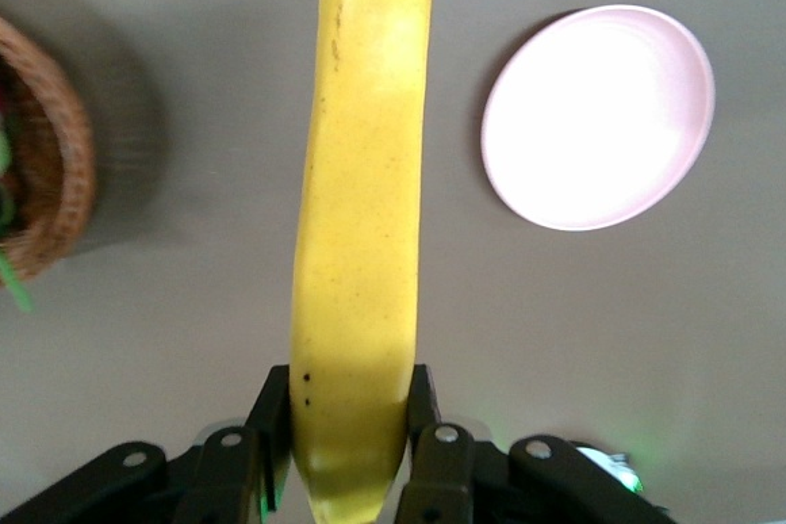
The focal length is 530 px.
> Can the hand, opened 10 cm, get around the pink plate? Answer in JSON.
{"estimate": false}
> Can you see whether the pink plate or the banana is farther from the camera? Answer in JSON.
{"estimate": "pink plate"}
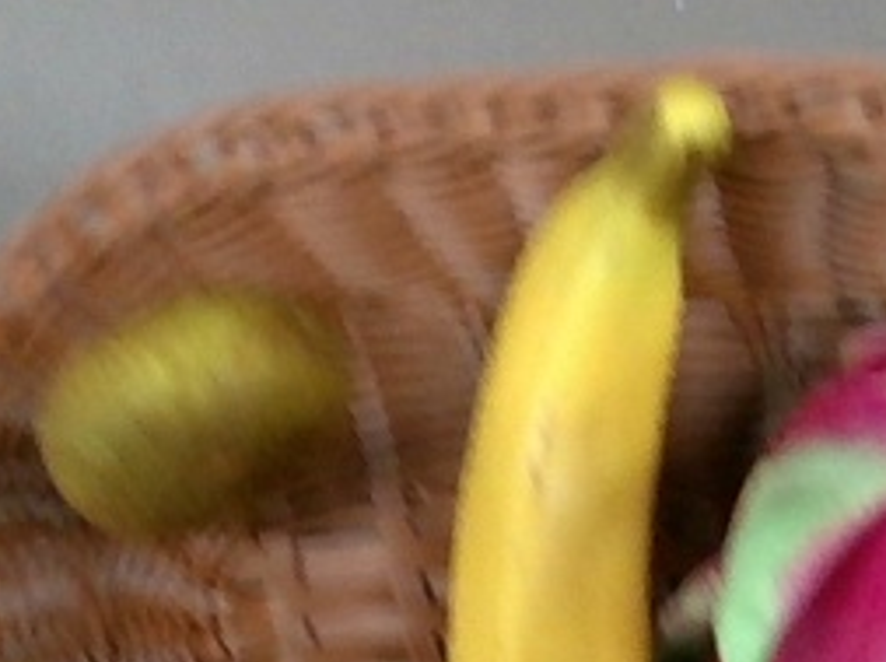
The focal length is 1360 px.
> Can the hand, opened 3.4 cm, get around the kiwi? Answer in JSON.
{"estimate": false}
